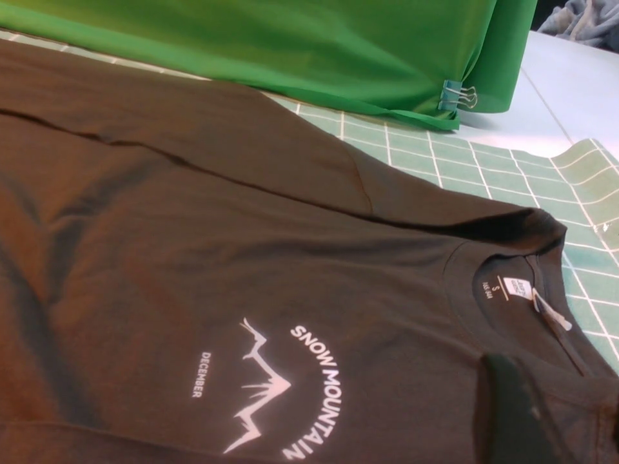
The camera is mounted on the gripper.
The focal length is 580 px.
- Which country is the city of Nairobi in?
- Kenya
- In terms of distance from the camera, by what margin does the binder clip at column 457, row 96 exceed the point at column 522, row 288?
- ~9 inches
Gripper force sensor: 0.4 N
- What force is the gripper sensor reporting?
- 0.4 N
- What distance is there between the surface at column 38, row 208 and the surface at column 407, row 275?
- ~10 inches
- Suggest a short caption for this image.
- Dark printed shirt on a gridded mat
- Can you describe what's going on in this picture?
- A dark brown shirt with a white printed design is spread out on a green surface marked with a white grid. Behind it hangs a bright green sheet with a clip at its lower corner, and part of a white surface shows to the right.
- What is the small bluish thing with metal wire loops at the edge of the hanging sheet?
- It is a binder clip.
